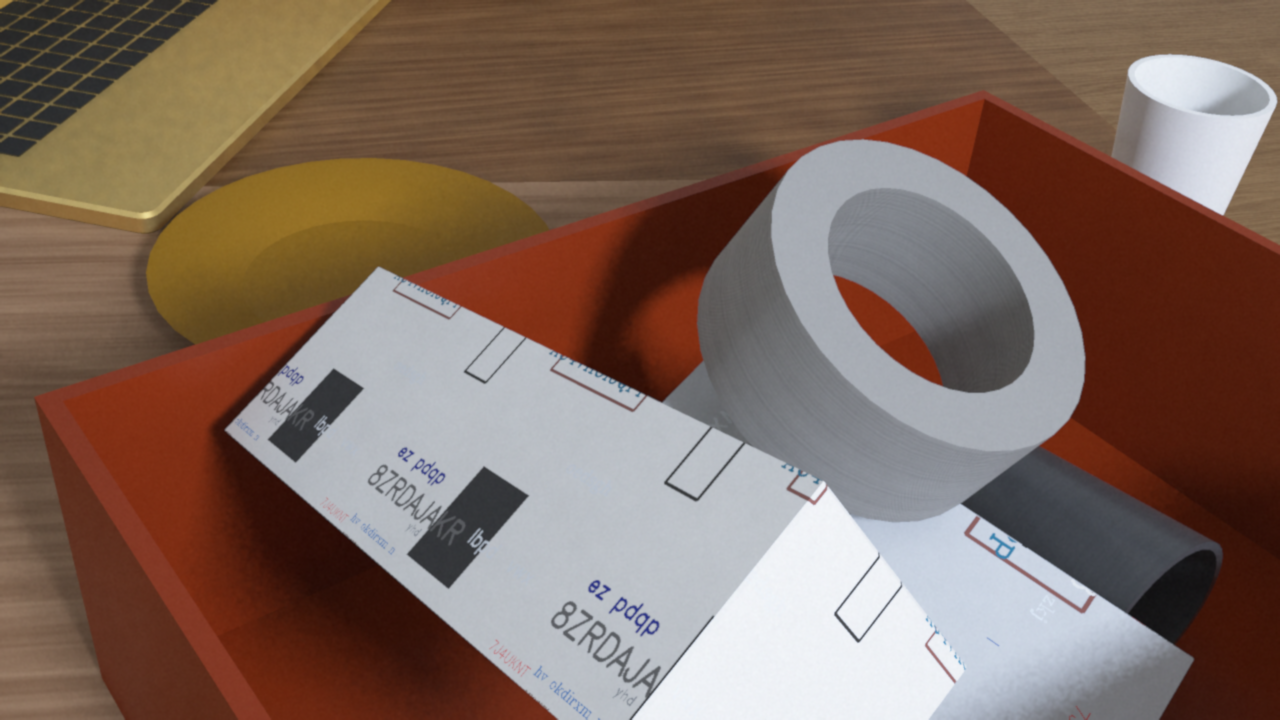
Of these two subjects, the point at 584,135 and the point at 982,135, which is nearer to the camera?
the point at 982,135

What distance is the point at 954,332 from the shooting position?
482mm

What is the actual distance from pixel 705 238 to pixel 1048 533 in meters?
0.17

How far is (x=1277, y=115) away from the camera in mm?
2955

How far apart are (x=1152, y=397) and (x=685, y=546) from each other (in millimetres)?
355

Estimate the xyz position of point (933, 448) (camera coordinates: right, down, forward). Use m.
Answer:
(0.084, 0.025, 0.405)

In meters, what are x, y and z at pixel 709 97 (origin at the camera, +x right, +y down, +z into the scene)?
(0.042, -0.159, 0.853)

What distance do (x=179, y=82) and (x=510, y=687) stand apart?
469 millimetres

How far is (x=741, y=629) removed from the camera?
0.27 metres

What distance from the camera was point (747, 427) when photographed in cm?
43.2

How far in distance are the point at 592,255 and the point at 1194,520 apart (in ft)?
0.88

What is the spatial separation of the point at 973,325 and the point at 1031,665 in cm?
11.5

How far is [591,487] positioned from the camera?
31.3cm

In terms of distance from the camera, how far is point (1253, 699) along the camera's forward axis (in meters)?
0.49

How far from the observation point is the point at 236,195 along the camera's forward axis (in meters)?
0.69

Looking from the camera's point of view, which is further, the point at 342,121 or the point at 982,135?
the point at 342,121

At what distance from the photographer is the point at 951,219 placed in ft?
1.52

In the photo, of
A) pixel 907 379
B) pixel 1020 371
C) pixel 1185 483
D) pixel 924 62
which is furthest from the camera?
pixel 924 62

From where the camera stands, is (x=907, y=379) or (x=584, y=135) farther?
(x=584, y=135)

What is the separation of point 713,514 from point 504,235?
42.0cm

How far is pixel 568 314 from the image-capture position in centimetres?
51.0

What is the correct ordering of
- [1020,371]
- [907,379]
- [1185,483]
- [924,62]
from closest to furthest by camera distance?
[907,379], [1020,371], [1185,483], [924,62]

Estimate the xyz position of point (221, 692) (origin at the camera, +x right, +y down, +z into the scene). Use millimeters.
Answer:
(-95, 76, 321)
